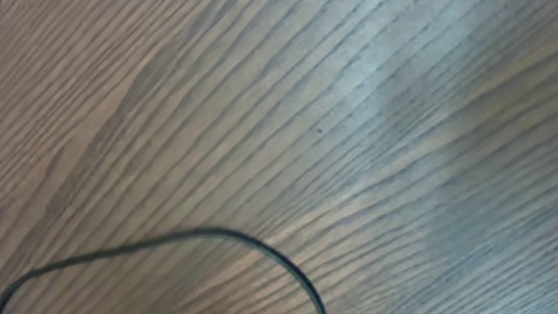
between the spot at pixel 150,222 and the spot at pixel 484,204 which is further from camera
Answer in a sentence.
Looking at the spot at pixel 150,222 and the spot at pixel 484,204, the one further back is the spot at pixel 150,222.
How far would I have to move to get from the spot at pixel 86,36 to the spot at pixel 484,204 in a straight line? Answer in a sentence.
The vector from the spot at pixel 86,36 to the spot at pixel 484,204 has a length of 24.0 cm.
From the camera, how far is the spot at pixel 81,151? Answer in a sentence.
The camera depth at the spot at pixel 81,151 is 35.1 cm.
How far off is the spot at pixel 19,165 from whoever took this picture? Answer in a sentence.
The distance between the lens and the spot at pixel 19,165 is 36.9 cm.
